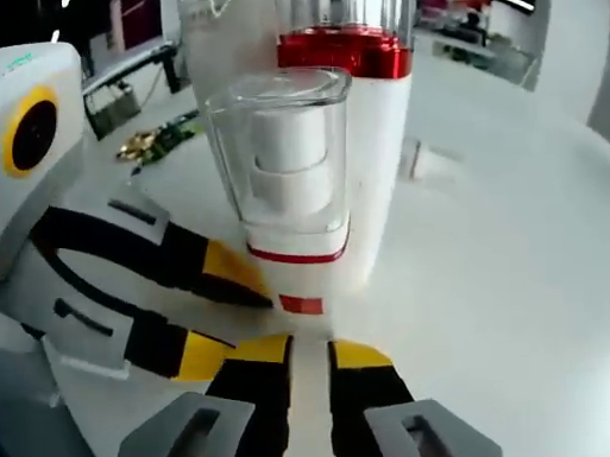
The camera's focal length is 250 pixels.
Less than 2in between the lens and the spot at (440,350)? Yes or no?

No.

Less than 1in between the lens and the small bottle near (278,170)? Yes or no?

No.

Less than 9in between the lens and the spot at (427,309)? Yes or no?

Yes.

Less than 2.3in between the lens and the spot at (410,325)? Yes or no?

No.

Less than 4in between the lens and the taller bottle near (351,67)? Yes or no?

Yes.

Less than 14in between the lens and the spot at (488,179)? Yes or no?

Yes.

